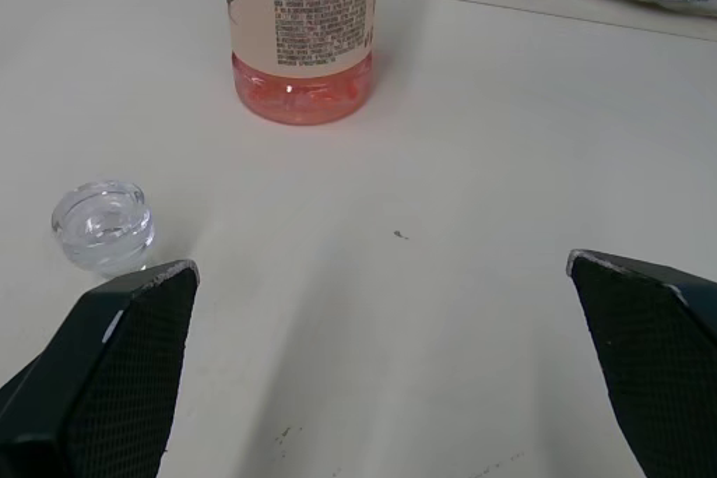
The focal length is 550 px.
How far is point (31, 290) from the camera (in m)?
0.175
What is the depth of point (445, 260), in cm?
18.7
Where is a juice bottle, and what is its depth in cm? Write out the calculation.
Location: (301, 7)
Edge pixels: (228, 13), (373, 13)
Size in the image = 373 - 228 = 145 px
Actual size ≈ 5.7 cm
Depth = focal length × actual size / size in the image = 550 × 5.7 / 145 = 21.6 cm
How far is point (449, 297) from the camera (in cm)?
17.6
